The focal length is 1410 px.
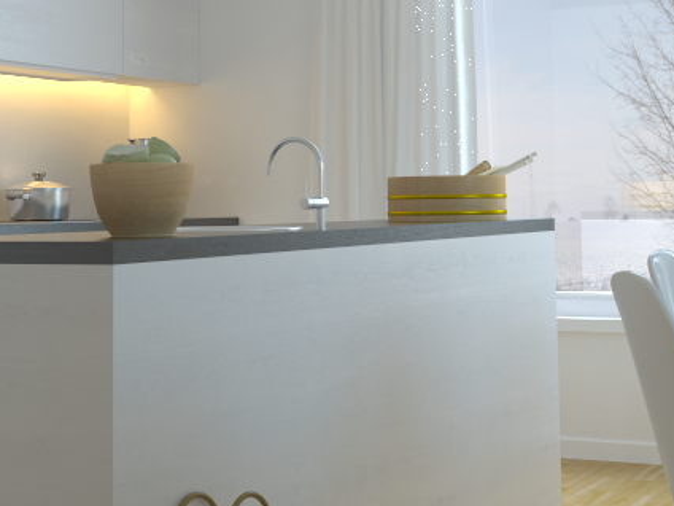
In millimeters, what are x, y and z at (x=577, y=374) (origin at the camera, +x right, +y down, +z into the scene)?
(947, 471, 5620)

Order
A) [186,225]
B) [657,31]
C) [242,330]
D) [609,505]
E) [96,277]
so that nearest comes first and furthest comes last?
[96,277] → [242,330] → [609,505] → [657,31] → [186,225]

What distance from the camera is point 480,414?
13.0 ft

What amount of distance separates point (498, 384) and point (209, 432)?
1550 mm

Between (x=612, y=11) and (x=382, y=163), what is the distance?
3.72 ft

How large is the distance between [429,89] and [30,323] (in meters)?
3.47

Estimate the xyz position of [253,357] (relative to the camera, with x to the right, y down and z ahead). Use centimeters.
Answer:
(-17, 20, 286)

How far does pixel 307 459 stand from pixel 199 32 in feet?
11.9

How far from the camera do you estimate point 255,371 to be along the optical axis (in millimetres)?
2865

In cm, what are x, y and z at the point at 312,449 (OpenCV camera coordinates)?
(-5, 41, 308)

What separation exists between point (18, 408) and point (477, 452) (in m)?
1.73

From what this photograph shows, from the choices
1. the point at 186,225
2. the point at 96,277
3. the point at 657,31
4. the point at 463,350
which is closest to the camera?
the point at 96,277

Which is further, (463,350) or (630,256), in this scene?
(630,256)

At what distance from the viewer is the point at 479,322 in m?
3.96

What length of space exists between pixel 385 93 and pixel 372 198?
444 mm

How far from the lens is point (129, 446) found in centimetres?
248

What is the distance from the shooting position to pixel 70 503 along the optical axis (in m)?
2.48

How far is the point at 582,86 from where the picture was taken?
222 inches

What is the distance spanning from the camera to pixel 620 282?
2.21 meters

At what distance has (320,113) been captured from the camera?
19.7 feet

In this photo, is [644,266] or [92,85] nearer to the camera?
[644,266]

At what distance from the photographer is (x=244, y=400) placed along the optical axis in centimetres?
283

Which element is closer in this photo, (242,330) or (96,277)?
(96,277)
